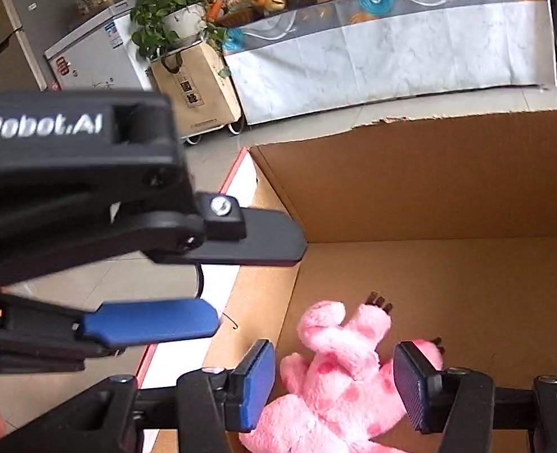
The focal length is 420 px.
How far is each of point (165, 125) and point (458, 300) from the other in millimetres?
252

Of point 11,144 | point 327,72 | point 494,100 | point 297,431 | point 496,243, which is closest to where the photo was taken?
point 11,144

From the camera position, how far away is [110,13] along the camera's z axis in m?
1.432

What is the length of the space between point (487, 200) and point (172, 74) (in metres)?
1.506

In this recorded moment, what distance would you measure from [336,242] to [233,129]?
143.3 cm

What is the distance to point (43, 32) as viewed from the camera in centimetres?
162.9

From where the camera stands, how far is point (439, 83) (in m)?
1.325

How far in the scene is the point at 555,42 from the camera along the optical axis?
1.086 m

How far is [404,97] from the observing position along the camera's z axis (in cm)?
140.9

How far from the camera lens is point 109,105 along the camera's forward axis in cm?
7.5

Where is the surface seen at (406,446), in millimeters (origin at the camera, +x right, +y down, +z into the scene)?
(74, 131, 218)

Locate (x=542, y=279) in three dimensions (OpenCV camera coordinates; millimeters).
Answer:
(182, 35, 249)

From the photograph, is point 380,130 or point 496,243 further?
point 496,243

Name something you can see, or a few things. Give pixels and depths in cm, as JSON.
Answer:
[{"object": "white chest freezer", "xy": [98, 52], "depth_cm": 156.2}, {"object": "marble-patterned cloth", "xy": [385, 47], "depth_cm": 131.9}]

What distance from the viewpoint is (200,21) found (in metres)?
1.480

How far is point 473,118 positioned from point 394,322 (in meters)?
0.150

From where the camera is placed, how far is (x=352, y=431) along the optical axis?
8.50 inches

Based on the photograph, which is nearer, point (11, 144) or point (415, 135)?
point (11, 144)
